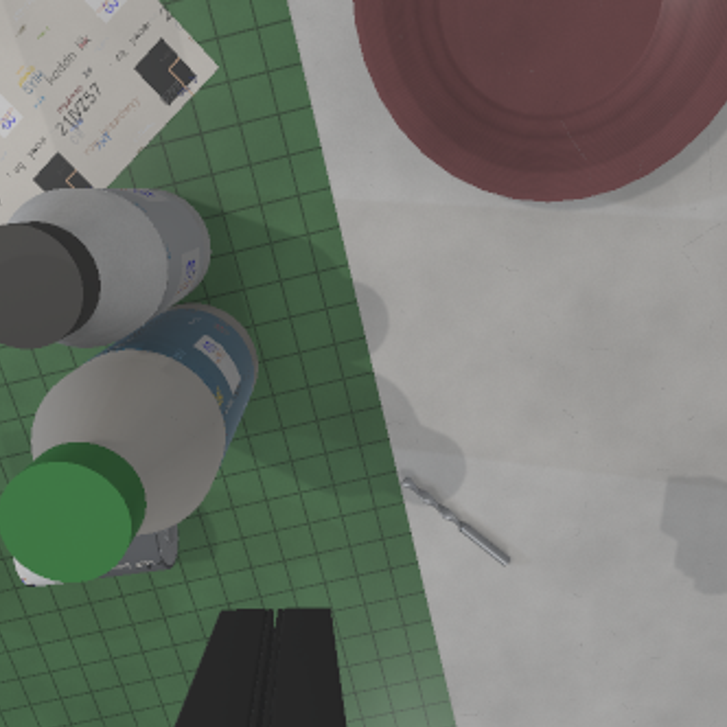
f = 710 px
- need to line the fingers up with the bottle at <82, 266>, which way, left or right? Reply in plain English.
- Left, that's it.
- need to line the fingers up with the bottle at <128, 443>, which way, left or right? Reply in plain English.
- Left, that's it.
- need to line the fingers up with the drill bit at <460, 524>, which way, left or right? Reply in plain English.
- Right, that's it.
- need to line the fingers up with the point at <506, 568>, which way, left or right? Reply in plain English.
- Right, that's it.
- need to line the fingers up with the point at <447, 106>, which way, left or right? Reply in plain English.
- Right, that's it.
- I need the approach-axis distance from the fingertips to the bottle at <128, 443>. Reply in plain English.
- Around 80 mm forward.
